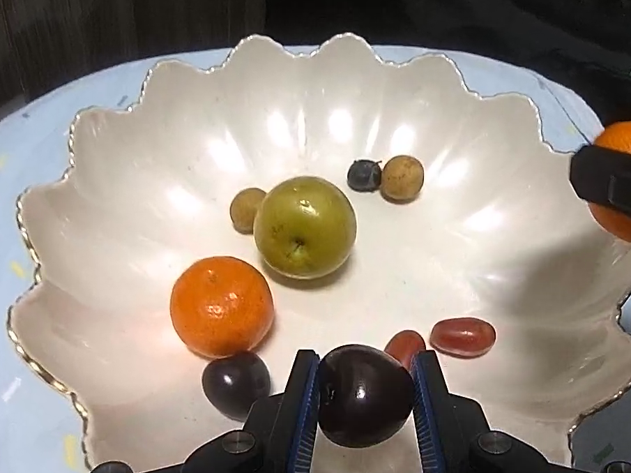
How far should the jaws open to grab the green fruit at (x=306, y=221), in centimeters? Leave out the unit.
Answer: 4.6
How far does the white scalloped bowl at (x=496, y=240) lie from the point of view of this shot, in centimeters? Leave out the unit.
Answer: 23.7
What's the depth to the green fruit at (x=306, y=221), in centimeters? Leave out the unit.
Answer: 18.3
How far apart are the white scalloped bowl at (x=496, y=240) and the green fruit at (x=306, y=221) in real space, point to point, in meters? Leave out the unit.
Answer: 0.115
